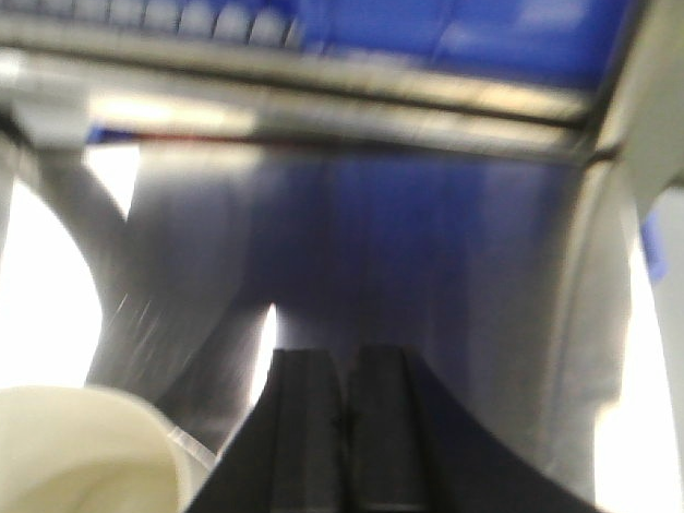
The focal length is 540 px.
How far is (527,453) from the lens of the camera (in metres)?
0.319

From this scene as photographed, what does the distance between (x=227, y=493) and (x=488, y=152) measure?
41.9cm

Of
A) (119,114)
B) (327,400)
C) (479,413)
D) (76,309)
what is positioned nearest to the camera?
(327,400)

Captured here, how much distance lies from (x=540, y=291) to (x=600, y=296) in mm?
40

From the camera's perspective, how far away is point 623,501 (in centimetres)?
30.6

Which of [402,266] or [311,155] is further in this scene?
[311,155]

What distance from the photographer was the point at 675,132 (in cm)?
37.6

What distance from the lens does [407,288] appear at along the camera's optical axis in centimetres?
38.2

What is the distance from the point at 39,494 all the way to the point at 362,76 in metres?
0.370

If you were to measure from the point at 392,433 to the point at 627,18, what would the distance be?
1.262 ft

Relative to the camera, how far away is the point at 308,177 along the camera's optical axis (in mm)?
446

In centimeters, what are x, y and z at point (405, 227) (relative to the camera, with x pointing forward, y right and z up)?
(41.3, 4.9, 2.2)

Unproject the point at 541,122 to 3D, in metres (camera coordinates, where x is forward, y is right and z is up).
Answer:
(0.446, 0.165, 0.111)

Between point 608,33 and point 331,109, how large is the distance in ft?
0.694

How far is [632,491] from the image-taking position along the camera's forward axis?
308 millimetres

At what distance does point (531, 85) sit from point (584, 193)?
0.095 m

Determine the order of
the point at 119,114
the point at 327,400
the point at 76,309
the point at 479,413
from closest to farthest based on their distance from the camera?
1. the point at 327,400
2. the point at 479,413
3. the point at 76,309
4. the point at 119,114

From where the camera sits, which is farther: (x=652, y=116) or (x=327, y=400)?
(x=652, y=116)

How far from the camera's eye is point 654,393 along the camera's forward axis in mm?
325

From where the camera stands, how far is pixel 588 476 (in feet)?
1.025

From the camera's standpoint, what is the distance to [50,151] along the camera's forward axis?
1.590 feet

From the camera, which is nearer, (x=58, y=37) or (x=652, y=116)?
(x=652, y=116)

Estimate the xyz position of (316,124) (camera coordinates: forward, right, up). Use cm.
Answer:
(45.2, -2.1, 11.1)
